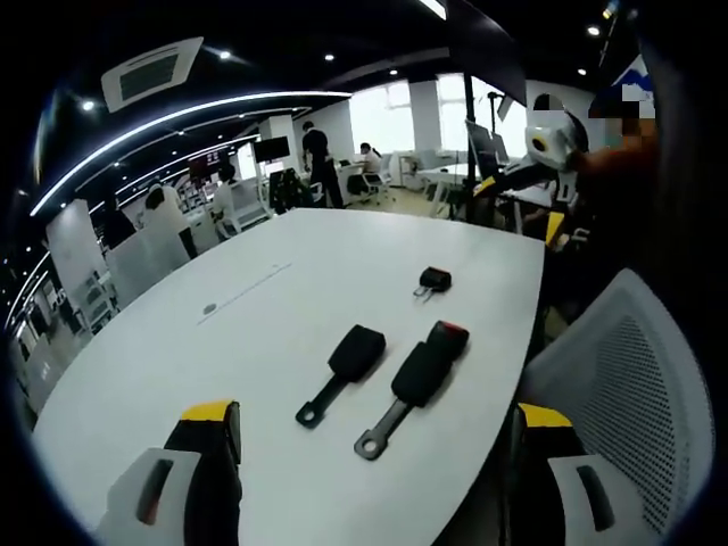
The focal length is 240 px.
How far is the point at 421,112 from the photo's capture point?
142.02 inches

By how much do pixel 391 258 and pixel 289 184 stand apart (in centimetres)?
271.5

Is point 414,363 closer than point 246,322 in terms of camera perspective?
Yes

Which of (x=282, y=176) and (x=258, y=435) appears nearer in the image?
(x=258, y=435)

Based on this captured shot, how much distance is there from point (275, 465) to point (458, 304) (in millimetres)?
365

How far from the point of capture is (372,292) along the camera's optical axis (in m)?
0.46

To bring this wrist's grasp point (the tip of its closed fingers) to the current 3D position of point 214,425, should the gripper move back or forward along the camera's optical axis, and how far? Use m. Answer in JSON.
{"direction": "back", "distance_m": 0.048}

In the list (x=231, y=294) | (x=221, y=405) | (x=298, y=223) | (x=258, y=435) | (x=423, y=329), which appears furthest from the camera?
(x=298, y=223)

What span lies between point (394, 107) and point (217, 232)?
4029mm

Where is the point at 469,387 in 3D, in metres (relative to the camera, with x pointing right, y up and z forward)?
(0.114, -0.119, 0.264)

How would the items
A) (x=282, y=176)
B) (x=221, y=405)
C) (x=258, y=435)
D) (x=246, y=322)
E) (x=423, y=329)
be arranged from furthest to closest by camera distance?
(x=282, y=176) > (x=246, y=322) > (x=423, y=329) > (x=258, y=435) > (x=221, y=405)

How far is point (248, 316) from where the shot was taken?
1.453 ft

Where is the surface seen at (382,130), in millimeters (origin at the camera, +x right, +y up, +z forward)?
(140, 3332, 4233)

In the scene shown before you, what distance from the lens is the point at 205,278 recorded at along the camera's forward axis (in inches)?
25.48

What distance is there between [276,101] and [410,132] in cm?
319.2

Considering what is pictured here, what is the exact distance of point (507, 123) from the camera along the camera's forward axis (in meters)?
2.71

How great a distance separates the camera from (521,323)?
33.5 centimetres

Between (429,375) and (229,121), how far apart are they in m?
6.53

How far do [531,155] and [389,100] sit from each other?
16.598 feet

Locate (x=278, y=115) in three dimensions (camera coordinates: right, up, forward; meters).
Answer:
(-2.454, 4.380, 4.509)

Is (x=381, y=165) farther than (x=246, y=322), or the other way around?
(x=381, y=165)

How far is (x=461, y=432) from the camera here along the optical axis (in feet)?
0.71

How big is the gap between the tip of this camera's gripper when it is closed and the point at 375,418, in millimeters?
160

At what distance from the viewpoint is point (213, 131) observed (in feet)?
13.09

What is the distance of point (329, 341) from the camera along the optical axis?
14.30 inches

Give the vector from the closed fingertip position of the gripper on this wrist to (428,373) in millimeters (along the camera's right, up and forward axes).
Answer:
(56, -37, 145)

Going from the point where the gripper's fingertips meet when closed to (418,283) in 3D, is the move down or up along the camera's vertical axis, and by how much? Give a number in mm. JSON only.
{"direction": "up", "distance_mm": 71}
